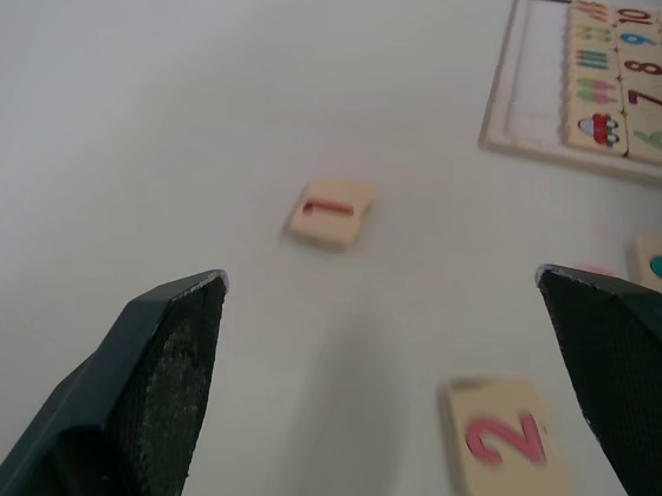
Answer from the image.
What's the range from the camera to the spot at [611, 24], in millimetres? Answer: 307 mm from the camera.
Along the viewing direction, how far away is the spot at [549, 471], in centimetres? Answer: 13.6 cm or so.
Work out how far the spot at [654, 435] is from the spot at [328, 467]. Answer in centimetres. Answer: Around 9.4 cm.
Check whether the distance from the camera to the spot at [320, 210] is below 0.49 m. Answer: Yes
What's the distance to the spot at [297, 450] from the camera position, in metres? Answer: 0.140 m, roughly.
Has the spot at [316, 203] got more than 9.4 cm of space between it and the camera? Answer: Yes
